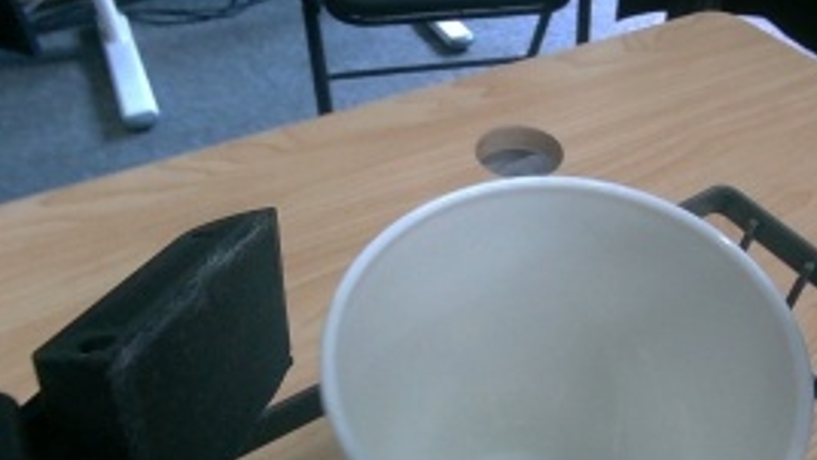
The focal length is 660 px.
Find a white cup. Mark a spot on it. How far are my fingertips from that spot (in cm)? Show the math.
Where the fingertips would meet: pixel (559, 269), depth ≈ 11.4 cm
White cup: pixel (568, 379), depth ≈ 14.5 cm
Forward = object depth - fingertip depth = 14.5 - 11.4 = 3.1 cm
Right of the fingertips ≈ 0.5 cm
Down from the fingertips ≈ 2.6 cm
Total distance = √(forward² + right² + down²) = √(3.1² + 0.5² + 2.6²) = 4.1 cm
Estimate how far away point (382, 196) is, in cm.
34.2
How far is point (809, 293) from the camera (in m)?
0.30
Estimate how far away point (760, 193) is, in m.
0.36
